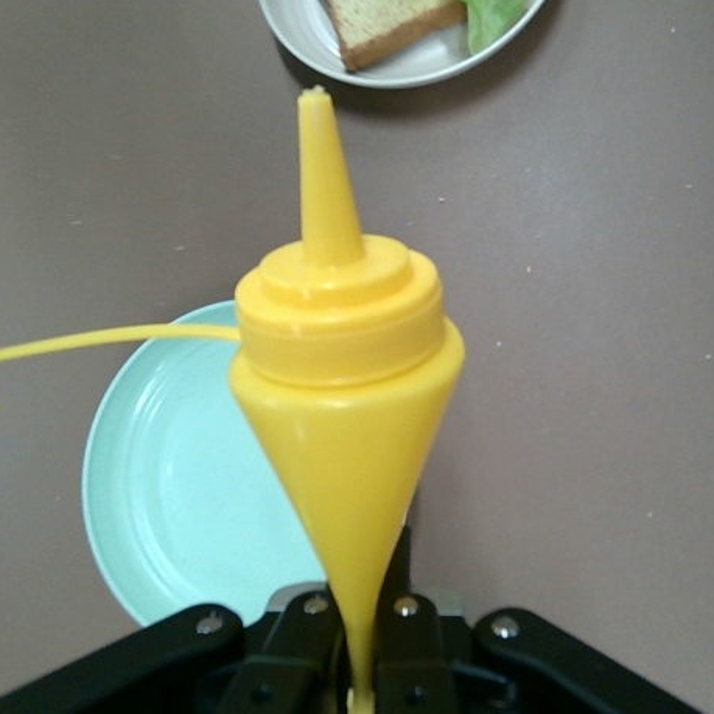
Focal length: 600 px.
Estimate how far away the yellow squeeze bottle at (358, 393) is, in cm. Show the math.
Real span ≈ 3.8 cm
Opposite edges: (256, 432), (463, 355)
Span in pixels = √((463 − 256)² + (432 − 355)²) = 221 px
Depth = focal length × real span ÷ span in pixels = 600 × 3.8 ÷ 221 = 10.3 cm
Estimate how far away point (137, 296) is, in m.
0.40
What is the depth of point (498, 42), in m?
0.34
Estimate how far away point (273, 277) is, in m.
0.10
